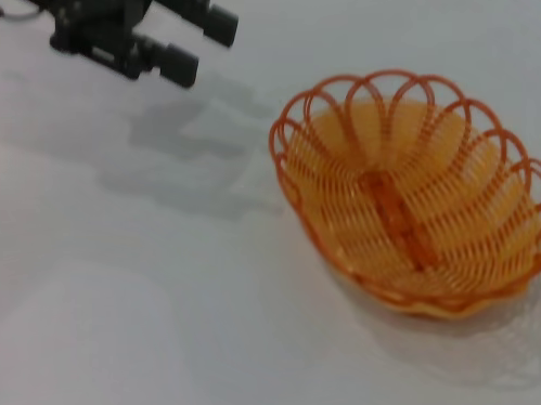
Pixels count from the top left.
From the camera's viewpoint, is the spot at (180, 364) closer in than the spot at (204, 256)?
yes
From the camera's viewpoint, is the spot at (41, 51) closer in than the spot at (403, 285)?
no
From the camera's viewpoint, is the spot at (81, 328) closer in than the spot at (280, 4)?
yes
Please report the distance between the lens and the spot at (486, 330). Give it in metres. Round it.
about 0.31 metres
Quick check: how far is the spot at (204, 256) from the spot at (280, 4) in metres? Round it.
about 0.30 metres
